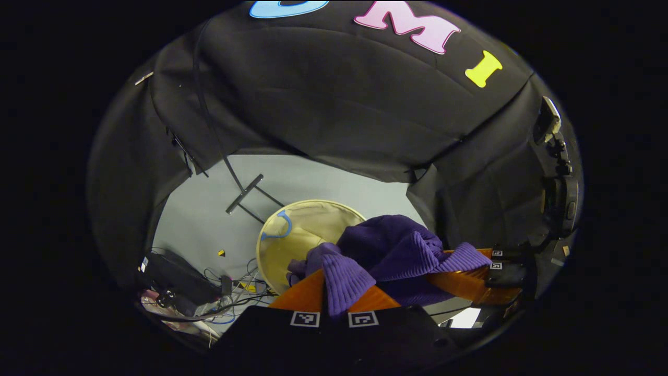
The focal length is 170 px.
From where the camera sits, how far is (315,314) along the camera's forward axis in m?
0.07

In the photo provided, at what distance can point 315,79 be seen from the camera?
0.46m

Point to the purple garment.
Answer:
(386, 250)

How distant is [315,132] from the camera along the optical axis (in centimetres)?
72.0

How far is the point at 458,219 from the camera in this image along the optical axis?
2.151 ft

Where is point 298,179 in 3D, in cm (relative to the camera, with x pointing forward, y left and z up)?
(99.4, 21.4, 7.5)

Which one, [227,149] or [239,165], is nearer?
[227,149]

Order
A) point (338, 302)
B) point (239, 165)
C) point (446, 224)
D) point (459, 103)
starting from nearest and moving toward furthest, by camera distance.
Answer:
point (338, 302) < point (459, 103) < point (446, 224) < point (239, 165)

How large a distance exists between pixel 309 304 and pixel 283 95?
69.7cm

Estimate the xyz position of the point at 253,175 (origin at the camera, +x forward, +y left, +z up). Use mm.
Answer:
(952, 499, 102)

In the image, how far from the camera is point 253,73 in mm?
412

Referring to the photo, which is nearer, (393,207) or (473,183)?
(473,183)

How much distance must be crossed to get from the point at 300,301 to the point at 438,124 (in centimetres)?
72.5

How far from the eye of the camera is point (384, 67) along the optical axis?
1.253 feet

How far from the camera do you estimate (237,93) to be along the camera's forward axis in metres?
0.50

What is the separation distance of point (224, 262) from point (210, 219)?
29.1 cm

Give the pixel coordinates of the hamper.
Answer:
(298,235)

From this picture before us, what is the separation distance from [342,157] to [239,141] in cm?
57.7

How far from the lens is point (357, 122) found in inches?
24.73
